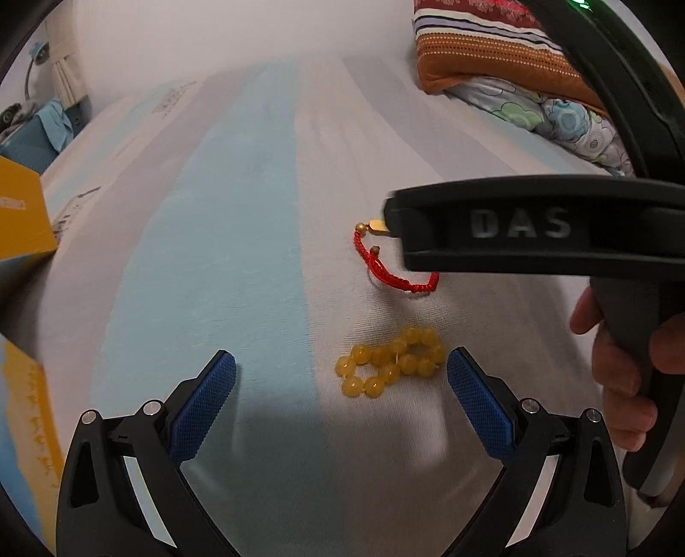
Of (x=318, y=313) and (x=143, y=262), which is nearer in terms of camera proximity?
(x=318, y=313)

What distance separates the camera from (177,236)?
182 mm

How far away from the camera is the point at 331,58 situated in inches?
25.62

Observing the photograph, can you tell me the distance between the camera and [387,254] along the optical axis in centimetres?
16.8

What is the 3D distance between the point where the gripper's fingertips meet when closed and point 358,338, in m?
0.011

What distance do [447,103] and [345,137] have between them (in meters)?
0.402

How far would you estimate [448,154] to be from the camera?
11.44 inches

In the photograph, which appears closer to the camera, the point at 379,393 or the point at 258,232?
the point at 379,393

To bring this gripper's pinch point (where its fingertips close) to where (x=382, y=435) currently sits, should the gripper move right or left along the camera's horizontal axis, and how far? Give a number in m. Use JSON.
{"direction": "right", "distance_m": 0.019}

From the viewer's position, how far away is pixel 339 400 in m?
0.113

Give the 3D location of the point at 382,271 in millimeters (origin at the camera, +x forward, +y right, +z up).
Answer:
(151, 24, 5)

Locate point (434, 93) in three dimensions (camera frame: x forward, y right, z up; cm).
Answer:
(53.3, 24.8, 49.6)

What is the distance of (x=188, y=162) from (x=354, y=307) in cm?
29.2

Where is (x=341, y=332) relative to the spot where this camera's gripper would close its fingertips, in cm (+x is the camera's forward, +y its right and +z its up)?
(0.5, 0.1, 0.8)

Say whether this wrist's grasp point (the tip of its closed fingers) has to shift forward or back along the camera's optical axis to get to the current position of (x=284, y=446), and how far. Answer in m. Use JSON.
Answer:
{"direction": "back", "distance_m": 0.031}

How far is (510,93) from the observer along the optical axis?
43.8cm

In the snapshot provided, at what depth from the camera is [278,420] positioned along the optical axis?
106 millimetres

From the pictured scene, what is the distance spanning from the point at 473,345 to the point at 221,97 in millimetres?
693

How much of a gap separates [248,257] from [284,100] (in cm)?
43.2

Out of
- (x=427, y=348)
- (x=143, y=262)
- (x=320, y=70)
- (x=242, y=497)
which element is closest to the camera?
(x=242, y=497)

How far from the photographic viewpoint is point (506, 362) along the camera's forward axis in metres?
0.124

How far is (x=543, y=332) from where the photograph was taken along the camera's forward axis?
5.33 inches

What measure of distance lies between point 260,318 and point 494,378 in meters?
0.118

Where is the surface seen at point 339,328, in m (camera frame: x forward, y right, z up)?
(0.136, -0.001, -0.025)

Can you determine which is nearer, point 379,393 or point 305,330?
point 379,393

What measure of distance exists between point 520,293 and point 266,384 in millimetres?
172

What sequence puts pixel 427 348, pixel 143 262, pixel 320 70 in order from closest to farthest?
pixel 427 348 → pixel 143 262 → pixel 320 70
